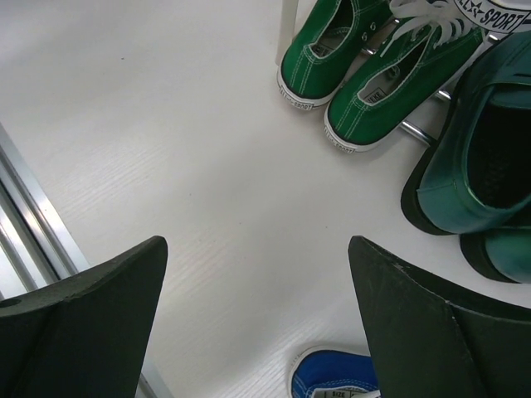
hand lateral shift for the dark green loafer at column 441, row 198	15.9 cm to the right
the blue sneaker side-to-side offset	5.2 cm to the right
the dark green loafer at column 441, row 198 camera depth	28.3 cm
